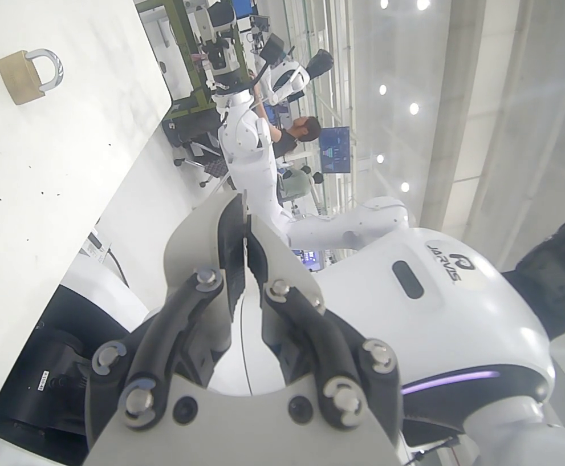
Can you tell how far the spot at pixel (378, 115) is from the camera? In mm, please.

5079 mm

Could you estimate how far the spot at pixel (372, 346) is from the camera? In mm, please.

82 mm

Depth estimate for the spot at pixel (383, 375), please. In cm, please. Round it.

7 cm

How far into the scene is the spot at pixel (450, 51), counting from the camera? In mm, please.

3514 mm

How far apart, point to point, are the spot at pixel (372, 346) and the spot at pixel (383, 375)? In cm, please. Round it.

1 cm

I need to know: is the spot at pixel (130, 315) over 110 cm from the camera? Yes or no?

no

